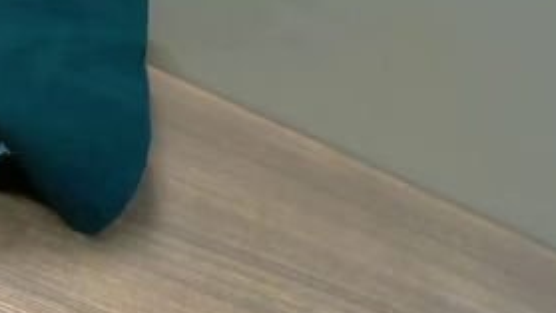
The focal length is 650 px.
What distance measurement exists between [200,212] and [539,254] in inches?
15.51

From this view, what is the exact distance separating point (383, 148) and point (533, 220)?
0.593 ft

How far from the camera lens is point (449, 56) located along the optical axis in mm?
596

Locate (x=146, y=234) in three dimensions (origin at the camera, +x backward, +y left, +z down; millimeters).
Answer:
(-403, 82, 49)

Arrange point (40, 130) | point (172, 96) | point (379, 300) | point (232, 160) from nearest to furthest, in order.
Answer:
point (40, 130)
point (379, 300)
point (232, 160)
point (172, 96)

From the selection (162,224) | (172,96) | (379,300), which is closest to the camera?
(162,224)

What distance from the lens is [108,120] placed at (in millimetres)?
363

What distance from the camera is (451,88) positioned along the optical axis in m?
0.611

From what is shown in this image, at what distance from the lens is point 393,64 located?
0.603m

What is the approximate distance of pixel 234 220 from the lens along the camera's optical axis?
460 millimetres

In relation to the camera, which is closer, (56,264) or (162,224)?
(56,264)

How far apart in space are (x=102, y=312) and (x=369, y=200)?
12.24 inches

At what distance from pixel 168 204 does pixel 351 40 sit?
25.1cm

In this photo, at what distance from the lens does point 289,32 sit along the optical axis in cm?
59.4

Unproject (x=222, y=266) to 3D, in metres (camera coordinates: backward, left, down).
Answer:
(-0.410, 0.036, 0.070)

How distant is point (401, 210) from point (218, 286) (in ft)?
0.852

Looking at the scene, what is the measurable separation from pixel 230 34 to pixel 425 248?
26.0 cm

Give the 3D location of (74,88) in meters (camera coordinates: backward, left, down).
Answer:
(-0.358, 0.113, -0.037)

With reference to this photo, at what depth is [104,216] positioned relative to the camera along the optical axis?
0.358 meters

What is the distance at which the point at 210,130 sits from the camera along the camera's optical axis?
560 millimetres

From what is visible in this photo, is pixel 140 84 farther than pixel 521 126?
No

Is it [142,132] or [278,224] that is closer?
[142,132]

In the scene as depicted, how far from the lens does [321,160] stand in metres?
0.612
